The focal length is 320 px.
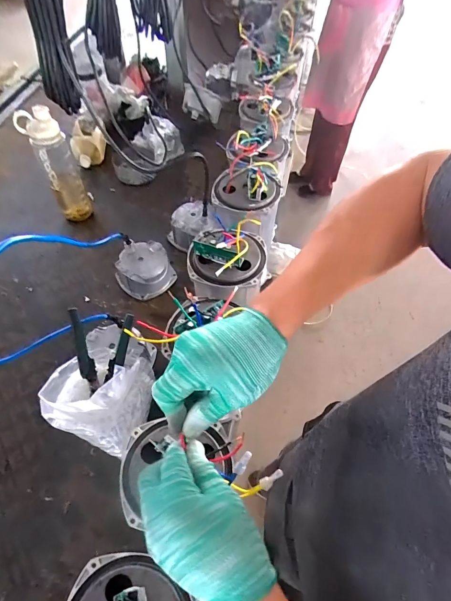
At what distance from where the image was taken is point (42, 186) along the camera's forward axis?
1226mm

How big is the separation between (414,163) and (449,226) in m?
0.075

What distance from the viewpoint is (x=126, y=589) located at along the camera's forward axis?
26.9 centimetres

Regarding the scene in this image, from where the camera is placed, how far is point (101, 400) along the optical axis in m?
0.479

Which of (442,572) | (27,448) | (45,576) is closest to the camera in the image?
(442,572)

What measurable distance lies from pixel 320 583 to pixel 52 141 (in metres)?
1.013

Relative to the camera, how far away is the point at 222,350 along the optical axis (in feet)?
0.870

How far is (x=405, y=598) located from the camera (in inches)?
6.68

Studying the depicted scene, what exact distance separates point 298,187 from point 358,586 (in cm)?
264.6

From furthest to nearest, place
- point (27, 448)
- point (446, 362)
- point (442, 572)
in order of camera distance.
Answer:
1. point (27, 448)
2. point (446, 362)
3. point (442, 572)

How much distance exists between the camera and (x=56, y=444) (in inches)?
22.95

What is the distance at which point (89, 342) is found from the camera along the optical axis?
2.114 ft

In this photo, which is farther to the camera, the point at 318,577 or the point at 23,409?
the point at 23,409

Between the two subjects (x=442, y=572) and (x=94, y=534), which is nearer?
(x=442, y=572)

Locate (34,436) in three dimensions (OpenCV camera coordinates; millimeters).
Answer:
(-384, 280, 593)

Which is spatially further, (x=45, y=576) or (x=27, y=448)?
(x=27, y=448)

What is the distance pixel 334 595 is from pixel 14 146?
1579 millimetres

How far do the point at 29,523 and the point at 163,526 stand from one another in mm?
471

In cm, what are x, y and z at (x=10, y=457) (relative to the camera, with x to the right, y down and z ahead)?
(-41.9, 31.0, 56.8)

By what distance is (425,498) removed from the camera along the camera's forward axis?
19.0cm

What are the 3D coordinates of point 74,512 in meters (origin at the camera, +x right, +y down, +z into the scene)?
(-0.274, 0.386, 0.507)

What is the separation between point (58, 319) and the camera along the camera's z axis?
2.558 feet

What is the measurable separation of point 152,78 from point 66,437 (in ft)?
4.814
